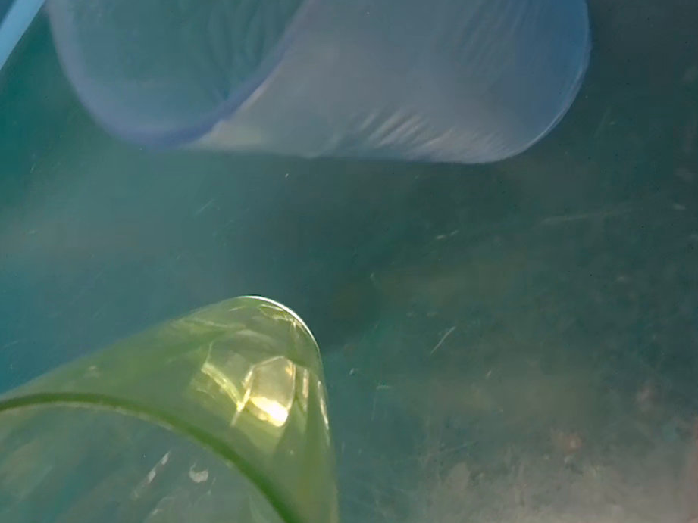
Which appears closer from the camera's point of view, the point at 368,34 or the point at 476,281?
the point at 368,34

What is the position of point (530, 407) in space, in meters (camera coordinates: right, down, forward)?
(0.066, 0.050, 0.191)

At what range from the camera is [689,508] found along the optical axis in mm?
165

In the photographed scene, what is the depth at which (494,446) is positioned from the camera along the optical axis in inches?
7.83

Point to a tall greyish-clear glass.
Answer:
(314,9)

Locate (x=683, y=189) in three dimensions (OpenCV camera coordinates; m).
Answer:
(0.099, -0.020, 0.162)

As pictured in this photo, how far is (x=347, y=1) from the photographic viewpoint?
66 mm

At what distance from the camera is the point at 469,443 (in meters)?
0.205

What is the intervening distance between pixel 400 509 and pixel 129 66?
197 millimetres

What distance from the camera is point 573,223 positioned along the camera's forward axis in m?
0.180

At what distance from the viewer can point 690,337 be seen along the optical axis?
0.163 metres

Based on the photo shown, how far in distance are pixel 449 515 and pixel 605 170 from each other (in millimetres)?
137

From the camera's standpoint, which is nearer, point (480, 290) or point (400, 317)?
point (480, 290)

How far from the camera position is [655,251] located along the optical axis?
0.167 meters

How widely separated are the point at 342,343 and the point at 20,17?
383mm

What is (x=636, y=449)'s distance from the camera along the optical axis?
17.3 centimetres

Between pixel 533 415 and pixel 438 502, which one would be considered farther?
pixel 438 502
